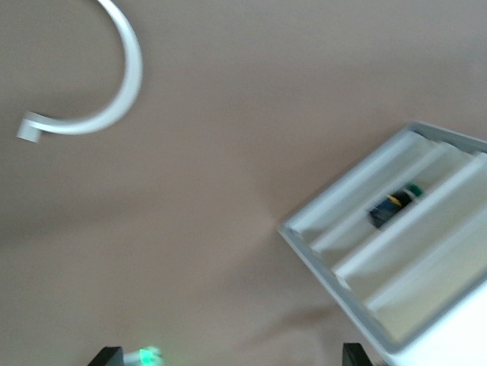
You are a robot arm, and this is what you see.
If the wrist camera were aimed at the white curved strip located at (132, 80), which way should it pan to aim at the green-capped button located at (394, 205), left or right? Right.
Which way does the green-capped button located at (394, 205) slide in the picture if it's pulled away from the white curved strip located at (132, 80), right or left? Right.
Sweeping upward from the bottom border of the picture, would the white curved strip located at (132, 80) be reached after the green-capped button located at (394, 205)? Yes.
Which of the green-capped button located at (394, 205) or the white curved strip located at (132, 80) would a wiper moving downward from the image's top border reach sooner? The white curved strip.
